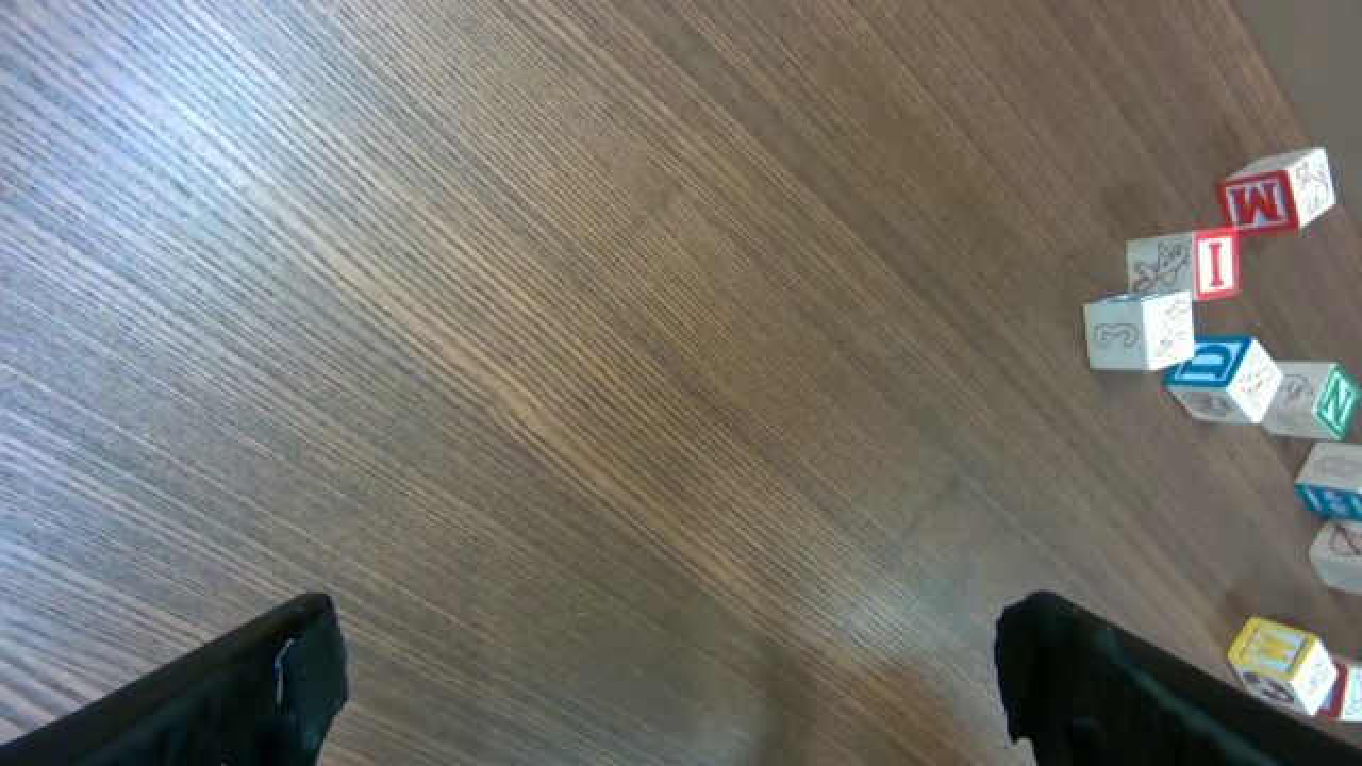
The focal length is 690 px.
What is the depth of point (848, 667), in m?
0.28
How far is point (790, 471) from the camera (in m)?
0.26
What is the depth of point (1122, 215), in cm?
32.2
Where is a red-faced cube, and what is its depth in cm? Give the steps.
Location: (1280, 192)
Edges: (1269, 159), (1284, 230)
Span in the image = sqrt((1284 - 1269)^2 + (230 - 159)^2) = 73 px
True span: about 3.5 cm
Distance from the camera = focal length * true span / span in the image = 690 * 3.5 / 73 = 33.1 cm
